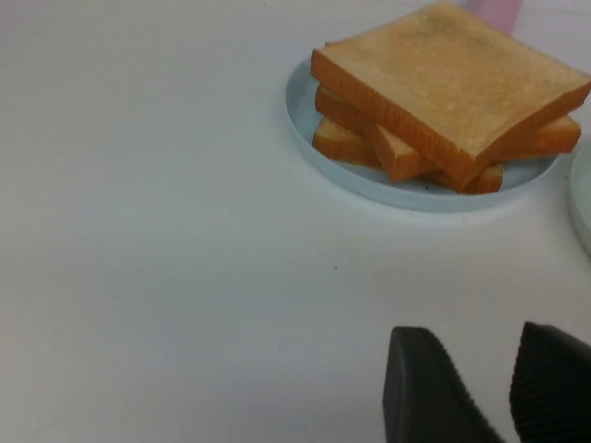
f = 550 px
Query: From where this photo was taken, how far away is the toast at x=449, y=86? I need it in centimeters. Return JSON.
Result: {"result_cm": 31.1}
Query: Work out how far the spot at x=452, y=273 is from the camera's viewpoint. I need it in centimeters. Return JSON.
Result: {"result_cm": 30.8}
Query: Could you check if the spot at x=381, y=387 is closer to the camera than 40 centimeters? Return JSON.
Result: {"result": true}
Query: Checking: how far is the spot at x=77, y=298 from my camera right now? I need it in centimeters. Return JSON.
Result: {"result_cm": 27.2}
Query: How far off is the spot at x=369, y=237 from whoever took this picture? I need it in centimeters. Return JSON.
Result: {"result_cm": 32.0}
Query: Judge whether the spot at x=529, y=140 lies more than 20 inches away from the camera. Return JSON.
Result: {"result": false}
